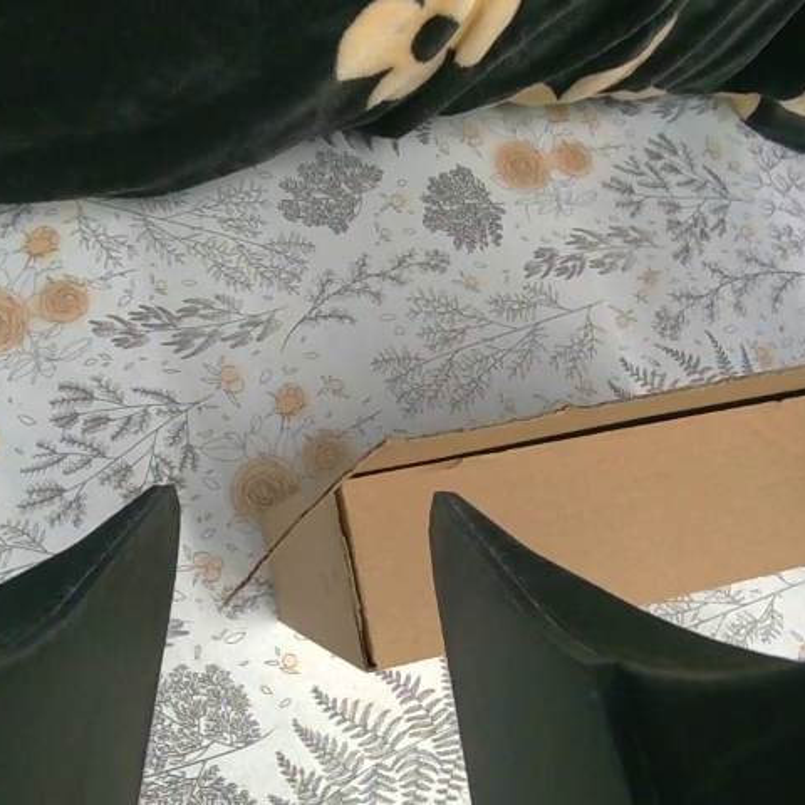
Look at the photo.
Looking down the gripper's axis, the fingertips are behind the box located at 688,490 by 0.06 metres.
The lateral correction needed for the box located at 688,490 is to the right.
